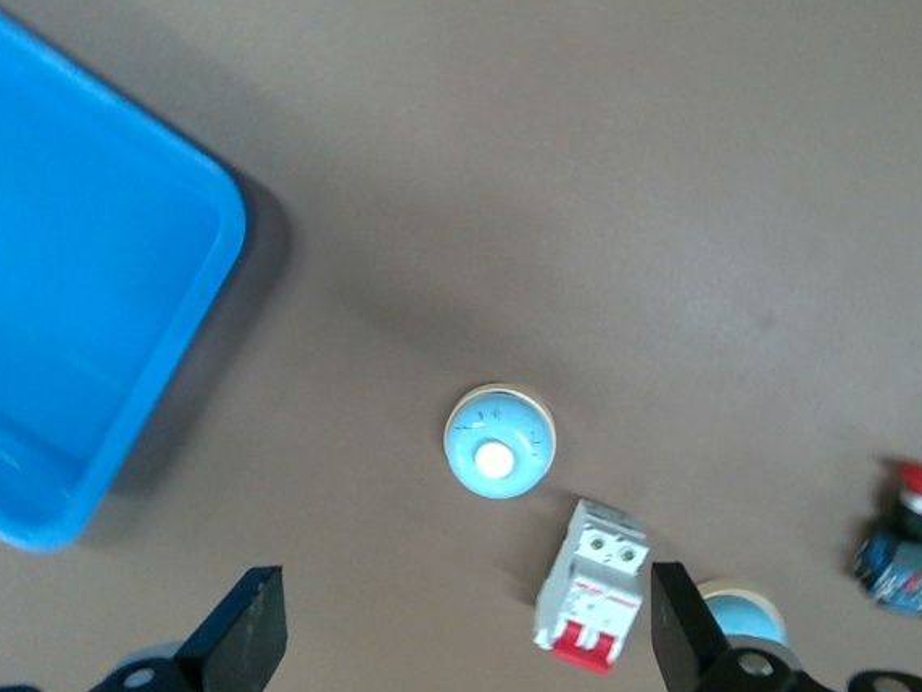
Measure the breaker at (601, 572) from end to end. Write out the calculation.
Physical size ≈ 8.3 cm
Edge pixels: (565, 658), (625, 517)
Size in pixels = √((625 - 565)² + (658 - 517)²) = 153 px
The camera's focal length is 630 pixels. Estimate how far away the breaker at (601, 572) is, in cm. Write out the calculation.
Depth = focal length × physical size / size in pixels = 630 × 8.3 / 153 = 34.2 cm
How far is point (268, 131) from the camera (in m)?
0.351
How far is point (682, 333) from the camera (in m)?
0.354
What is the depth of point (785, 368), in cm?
35.3
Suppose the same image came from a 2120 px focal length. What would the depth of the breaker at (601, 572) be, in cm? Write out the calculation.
Depth = focal length × physical size / size in pixels = 2120 × 8.3 / 153 = 115.0 cm
